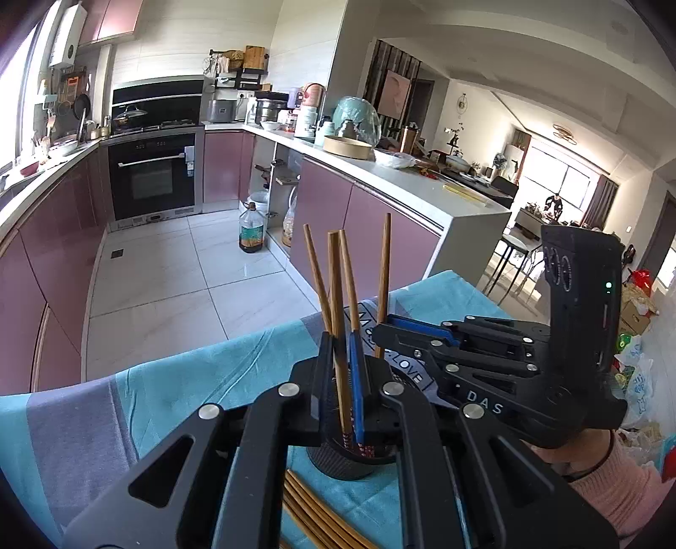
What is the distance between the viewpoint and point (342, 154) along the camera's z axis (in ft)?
3.150

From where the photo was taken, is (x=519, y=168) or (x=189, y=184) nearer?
(x=189, y=184)

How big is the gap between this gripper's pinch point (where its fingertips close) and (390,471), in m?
0.187

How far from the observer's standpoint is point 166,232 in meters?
1.660

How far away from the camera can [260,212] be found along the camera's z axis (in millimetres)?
1704

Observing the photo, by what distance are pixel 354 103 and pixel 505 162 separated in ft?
15.080

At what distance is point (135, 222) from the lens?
1.616 meters

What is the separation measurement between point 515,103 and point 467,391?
5.182 meters

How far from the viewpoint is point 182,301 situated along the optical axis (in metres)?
1.196

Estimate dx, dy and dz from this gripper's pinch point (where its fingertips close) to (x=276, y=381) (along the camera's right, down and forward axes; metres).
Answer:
(-0.069, 0.085, 0.132)

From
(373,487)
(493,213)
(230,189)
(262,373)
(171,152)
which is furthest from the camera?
(230,189)

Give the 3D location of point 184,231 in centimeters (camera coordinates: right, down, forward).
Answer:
(-119.0, -31.2, 171.8)

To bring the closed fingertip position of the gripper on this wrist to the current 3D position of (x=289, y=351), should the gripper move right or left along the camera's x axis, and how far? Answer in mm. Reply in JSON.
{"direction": "left", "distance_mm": 59}

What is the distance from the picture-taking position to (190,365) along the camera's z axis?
0.244 metres

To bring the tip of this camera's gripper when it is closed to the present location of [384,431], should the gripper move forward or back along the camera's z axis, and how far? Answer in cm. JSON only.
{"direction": "back", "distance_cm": 6.9}

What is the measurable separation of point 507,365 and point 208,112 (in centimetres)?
238.4

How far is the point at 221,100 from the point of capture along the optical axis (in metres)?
1.571

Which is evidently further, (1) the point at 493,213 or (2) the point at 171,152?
(2) the point at 171,152

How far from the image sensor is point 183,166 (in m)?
1.644

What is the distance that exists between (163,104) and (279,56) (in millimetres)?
1092

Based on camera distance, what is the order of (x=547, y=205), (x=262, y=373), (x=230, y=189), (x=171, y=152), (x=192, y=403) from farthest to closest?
(x=547, y=205) → (x=230, y=189) → (x=171, y=152) → (x=262, y=373) → (x=192, y=403)

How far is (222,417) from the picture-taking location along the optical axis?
0.198ft

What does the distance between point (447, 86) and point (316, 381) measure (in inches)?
181.24

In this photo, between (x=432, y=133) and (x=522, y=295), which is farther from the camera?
(x=432, y=133)

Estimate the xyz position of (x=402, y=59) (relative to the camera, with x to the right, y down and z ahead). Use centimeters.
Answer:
(87.7, -299.5, 265.9)

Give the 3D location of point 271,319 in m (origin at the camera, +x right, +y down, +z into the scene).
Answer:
(-0.342, 0.232, 1.250)

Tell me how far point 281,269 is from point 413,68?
139.52 inches
